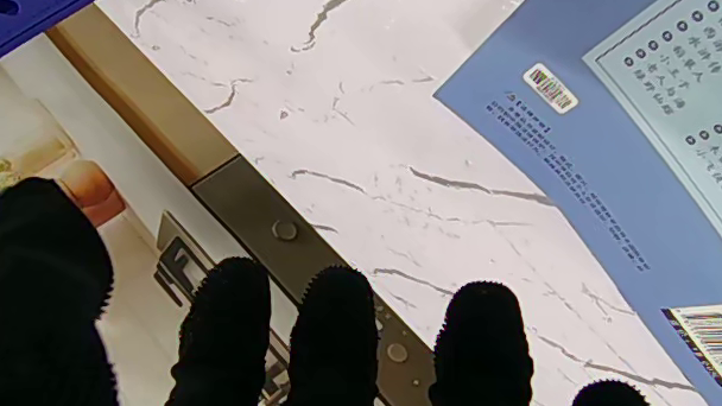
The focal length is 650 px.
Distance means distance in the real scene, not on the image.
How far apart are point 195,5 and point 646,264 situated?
1.020 ft

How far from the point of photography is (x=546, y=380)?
32.3 cm

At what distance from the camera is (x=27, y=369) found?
59 mm

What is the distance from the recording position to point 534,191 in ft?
0.775

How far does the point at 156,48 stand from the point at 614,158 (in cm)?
44.0

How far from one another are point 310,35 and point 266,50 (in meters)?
0.060

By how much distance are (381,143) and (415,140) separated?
3.1 cm

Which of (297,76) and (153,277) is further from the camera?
(153,277)

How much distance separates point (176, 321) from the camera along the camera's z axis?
0.634 meters

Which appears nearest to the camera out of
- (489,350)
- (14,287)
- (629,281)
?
(14,287)

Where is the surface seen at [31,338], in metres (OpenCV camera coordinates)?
(-0.033, 0.014, 0.062)

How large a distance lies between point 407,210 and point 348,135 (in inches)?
1.93

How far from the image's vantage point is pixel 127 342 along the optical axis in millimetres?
620

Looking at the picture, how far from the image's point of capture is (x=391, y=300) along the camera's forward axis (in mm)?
442

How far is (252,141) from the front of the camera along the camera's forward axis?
475 millimetres

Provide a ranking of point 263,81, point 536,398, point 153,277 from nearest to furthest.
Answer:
point 536,398, point 263,81, point 153,277

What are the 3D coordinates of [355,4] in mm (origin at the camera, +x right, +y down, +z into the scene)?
(-3, -75, 257)

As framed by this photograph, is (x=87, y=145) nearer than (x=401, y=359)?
No

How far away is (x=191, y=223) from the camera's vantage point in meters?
0.697

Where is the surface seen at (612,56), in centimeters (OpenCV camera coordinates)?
(5.8, -3.4, 15.8)

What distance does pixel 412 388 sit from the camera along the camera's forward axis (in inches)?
18.95

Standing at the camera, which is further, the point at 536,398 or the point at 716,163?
the point at 536,398

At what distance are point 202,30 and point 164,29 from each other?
0.079 meters
